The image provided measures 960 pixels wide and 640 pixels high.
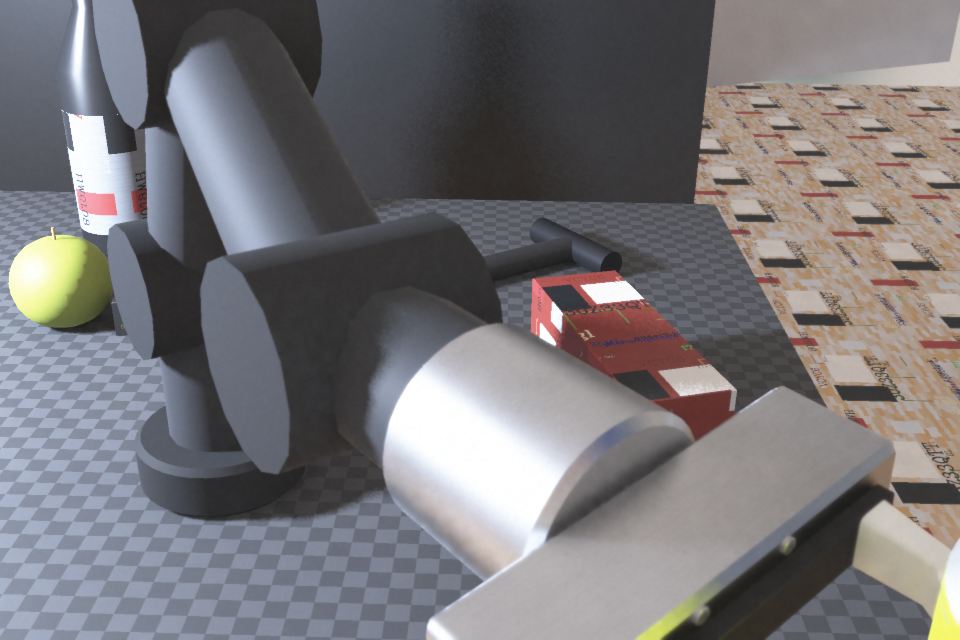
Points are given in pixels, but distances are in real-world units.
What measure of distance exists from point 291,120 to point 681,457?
0.734 ft

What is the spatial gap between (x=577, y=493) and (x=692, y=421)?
372 millimetres

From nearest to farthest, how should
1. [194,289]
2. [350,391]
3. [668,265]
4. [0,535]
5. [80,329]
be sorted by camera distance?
[350,391] → [194,289] → [0,535] → [80,329] → [668,265]

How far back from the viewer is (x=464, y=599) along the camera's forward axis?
250 mm

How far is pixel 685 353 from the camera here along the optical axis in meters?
0.667

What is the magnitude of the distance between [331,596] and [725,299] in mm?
500

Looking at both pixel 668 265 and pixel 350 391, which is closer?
pixel 350 391

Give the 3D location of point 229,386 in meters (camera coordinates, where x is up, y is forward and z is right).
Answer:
(-0.025, 0.381, -0.093)

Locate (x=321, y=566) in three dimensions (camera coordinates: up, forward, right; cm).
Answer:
(-14.0, 58.0, -9.0)

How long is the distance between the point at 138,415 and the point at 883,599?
499mm

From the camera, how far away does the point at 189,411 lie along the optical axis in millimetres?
610

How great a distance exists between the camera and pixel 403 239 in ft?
1.215

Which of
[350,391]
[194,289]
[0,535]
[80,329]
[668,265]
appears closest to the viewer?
[350,391]

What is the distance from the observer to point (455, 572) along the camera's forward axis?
0.577 meters

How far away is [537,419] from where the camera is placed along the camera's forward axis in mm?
281

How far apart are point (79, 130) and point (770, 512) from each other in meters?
0.788

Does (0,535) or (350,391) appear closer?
(350,391)

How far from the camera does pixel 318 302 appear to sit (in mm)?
340

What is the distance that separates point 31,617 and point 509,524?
0.376 metres

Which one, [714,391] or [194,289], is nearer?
[194,289]

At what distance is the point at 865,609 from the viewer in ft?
1.814

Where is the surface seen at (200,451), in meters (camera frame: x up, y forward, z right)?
(-0.080, 0.622, -0.170)

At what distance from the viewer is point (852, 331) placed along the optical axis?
2622 mm
